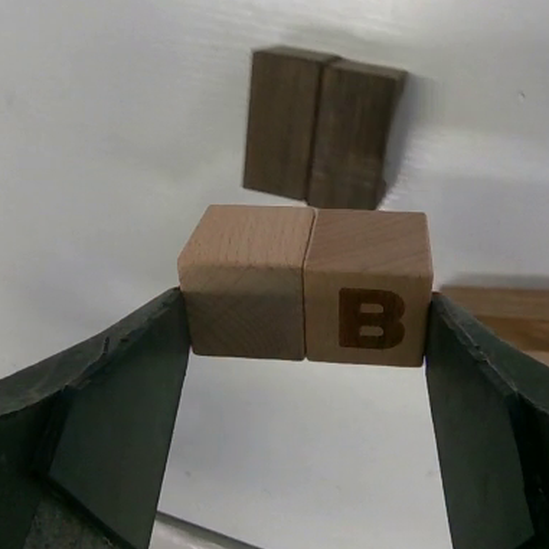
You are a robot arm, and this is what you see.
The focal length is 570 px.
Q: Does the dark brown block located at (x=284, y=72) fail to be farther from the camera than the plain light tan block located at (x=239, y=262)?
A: no
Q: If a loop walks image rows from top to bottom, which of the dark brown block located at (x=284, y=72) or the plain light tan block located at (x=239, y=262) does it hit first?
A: the dark brown block
